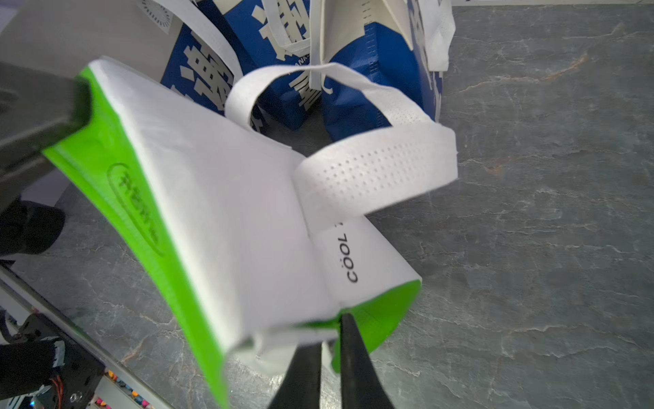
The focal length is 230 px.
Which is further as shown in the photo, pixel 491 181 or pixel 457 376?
pixel 491 181

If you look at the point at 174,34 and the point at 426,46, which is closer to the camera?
the point at 426,46

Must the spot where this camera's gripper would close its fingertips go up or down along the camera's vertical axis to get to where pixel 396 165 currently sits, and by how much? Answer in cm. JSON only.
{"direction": "up", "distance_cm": 6.2}

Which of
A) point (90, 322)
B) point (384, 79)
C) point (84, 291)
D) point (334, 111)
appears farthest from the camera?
point (84, 291)

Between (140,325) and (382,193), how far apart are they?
0.437 meters

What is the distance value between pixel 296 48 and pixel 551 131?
350 mm

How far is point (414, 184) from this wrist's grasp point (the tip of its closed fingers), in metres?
0.065

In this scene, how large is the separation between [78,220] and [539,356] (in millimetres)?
756

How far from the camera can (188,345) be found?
1.038ft

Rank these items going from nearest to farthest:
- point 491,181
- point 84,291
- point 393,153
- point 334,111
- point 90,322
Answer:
point 393,153
point 334,111
point 491,181
point 90,322
point 84,291

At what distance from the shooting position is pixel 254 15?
250 mm

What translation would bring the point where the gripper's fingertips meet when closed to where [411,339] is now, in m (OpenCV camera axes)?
(0.093, 0.098, 0.163)

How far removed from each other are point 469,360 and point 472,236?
12.6 centimetres

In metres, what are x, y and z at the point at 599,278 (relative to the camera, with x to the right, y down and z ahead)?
(0.284, 0.078, 0.239)

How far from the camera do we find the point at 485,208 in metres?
0.288

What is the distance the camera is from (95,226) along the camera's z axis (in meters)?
0.441

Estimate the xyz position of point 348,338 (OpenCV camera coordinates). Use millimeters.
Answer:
(7, 44, 77)

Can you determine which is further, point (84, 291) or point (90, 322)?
point (84, 291)

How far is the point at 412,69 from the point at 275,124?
295 millimetres

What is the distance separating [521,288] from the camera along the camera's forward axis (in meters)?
0.252

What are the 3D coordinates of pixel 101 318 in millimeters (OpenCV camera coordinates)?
(-363, 178, 365)

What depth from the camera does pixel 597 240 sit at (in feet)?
0.823

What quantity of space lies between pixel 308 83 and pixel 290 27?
7.1 cm

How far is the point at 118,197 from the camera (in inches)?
2.72

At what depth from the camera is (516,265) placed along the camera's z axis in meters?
0.260

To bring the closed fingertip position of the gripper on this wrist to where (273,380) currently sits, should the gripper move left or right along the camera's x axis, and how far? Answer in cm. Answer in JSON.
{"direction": "left", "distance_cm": 6.7}

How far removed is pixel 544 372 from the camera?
224 mm
